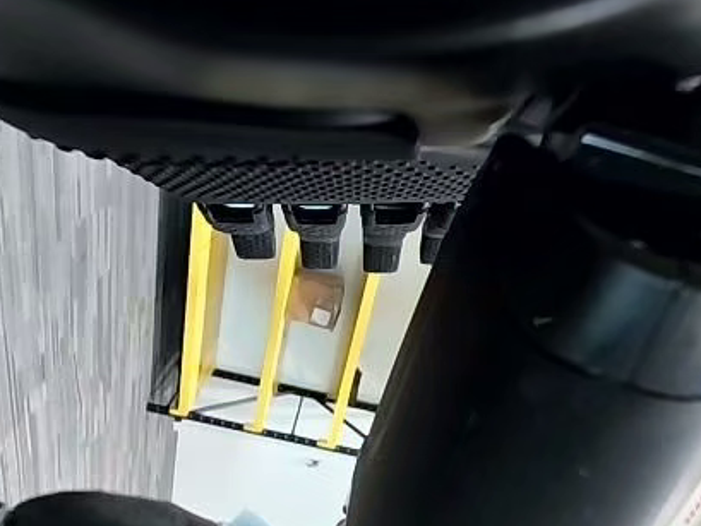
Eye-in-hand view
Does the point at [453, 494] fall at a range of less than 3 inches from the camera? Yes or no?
yes

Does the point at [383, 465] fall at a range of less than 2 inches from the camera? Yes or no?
no

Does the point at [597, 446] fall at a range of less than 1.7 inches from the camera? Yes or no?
no

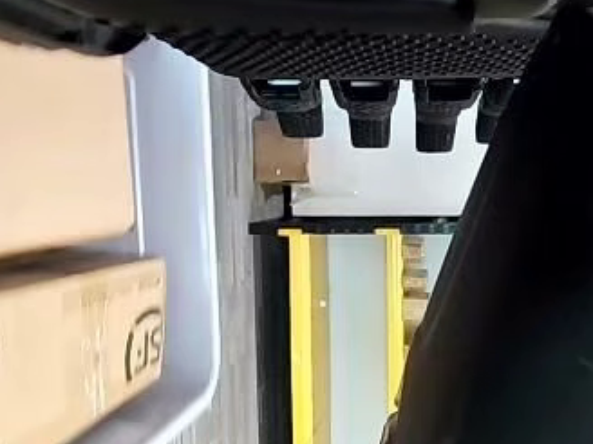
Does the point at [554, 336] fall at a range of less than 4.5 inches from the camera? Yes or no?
yes

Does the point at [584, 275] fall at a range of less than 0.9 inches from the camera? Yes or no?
no

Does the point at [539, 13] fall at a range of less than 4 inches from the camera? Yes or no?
yes

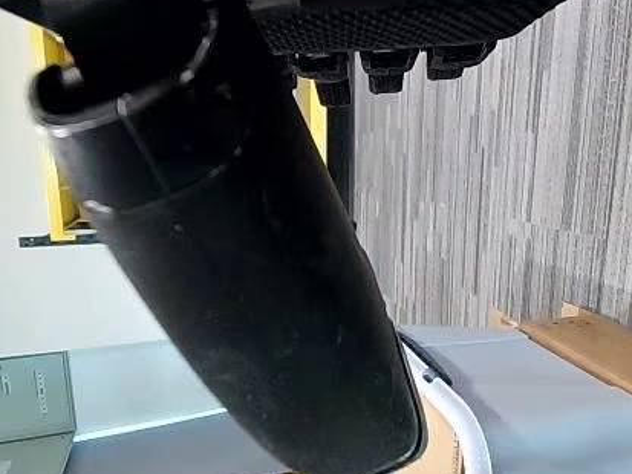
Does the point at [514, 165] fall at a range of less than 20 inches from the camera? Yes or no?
no

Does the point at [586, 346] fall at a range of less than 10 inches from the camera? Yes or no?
no

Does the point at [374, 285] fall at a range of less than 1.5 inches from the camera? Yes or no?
no

